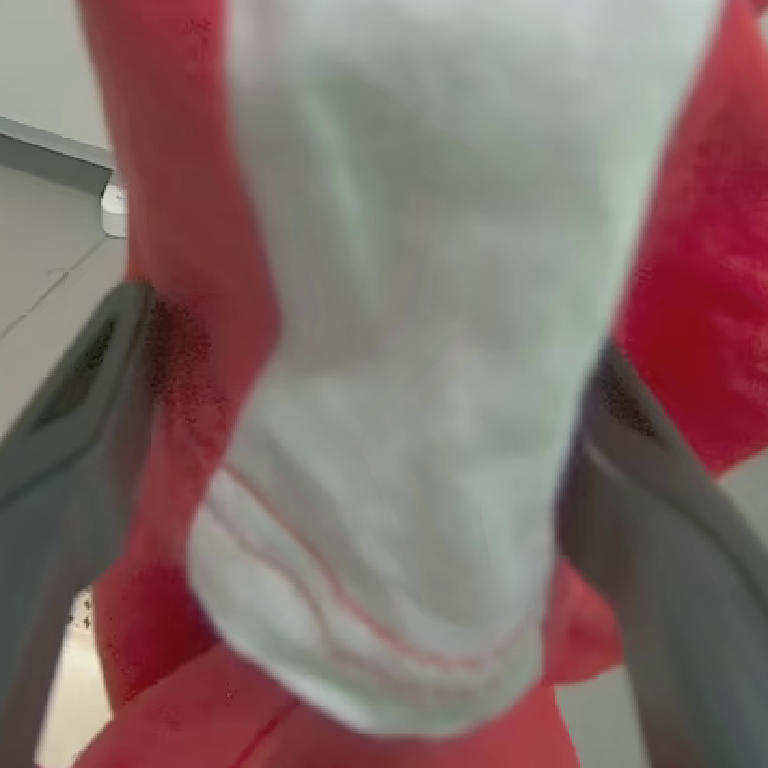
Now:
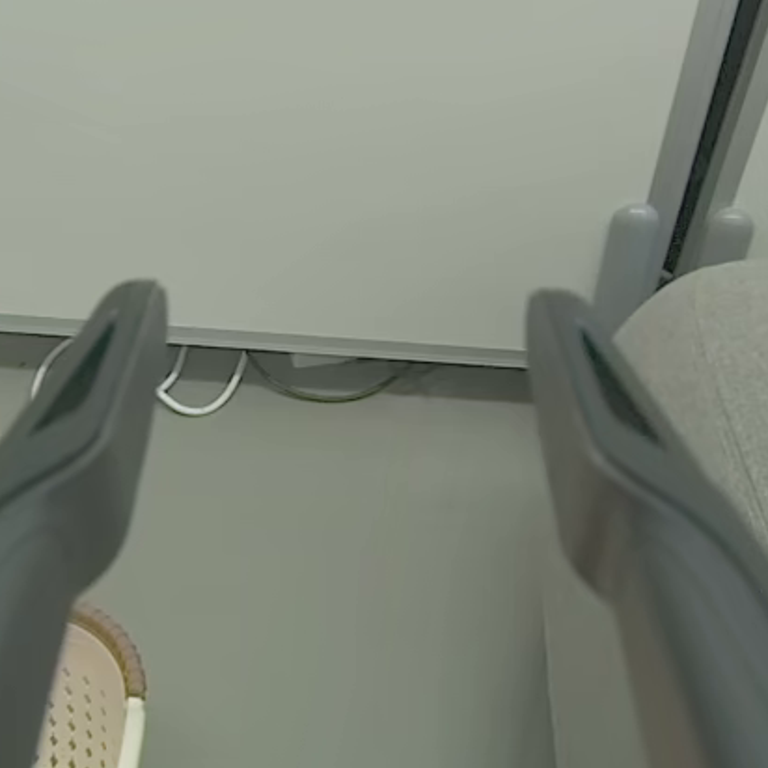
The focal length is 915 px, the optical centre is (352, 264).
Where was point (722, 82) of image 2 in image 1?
out of view
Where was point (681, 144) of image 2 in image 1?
out of view
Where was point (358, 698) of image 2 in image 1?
[600, 732]
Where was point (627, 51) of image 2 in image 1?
out of view
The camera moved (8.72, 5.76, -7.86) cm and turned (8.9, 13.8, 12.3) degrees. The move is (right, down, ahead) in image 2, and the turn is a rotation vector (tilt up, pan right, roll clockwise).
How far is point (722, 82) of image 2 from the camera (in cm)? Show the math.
Same point in image 1: out of view, so can't triangulate
Estimated depth ≈ 70.5 cm
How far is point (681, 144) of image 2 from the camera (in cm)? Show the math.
Same point in image 1: out of view, so can't triangulate
Estimated depth ≈ 71.9 cm
